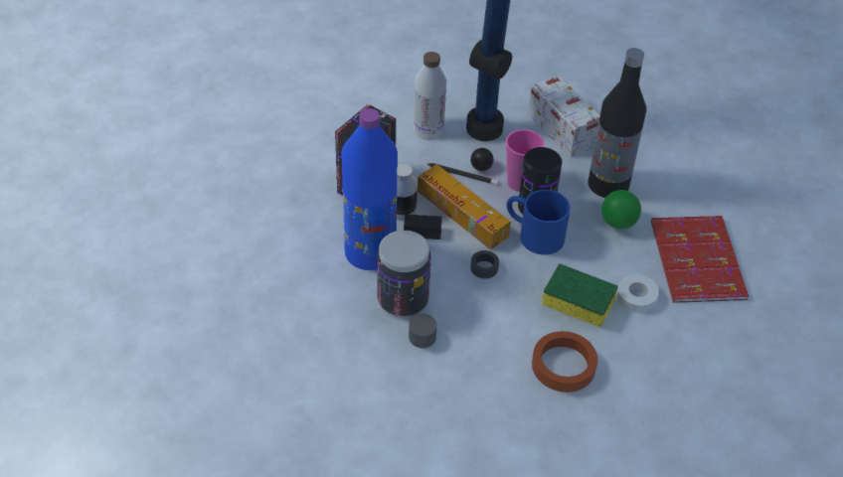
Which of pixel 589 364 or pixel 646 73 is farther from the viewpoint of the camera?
pixel 646 73

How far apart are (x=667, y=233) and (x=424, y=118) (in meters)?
0.487

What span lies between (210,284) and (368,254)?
268 millimetres

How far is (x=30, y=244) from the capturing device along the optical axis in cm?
201.0

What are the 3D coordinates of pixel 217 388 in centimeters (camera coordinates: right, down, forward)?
(-31.6, 23.1, 182.2)

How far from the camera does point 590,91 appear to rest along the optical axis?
2.320 meters

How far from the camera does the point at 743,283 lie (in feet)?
6.502

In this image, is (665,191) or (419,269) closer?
(419,269)

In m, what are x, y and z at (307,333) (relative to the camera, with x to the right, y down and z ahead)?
(-0.183, 0.153, 1.898)

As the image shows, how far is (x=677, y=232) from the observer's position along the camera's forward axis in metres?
2.058

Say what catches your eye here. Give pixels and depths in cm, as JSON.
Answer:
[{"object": "sponge", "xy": [580, 295], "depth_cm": 191.8}, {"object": "ball", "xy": [481, 159], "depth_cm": 212.9}]

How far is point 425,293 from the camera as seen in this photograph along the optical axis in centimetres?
191.0

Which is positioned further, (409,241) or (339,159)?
(339,159)

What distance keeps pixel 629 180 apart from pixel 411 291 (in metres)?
0.492

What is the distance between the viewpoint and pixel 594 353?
73.09 inches

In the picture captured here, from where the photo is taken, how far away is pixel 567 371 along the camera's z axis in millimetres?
1861

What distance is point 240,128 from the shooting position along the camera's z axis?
222.1 centimetres

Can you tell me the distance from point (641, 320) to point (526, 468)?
1.149 ft
